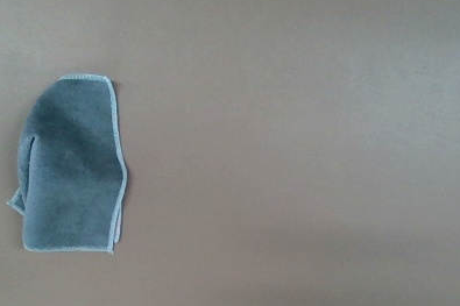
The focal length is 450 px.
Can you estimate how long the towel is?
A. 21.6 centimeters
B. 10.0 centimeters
A.
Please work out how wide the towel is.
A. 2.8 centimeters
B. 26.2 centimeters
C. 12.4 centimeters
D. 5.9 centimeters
C.
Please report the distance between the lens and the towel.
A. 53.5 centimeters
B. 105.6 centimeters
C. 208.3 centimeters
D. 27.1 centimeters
A.
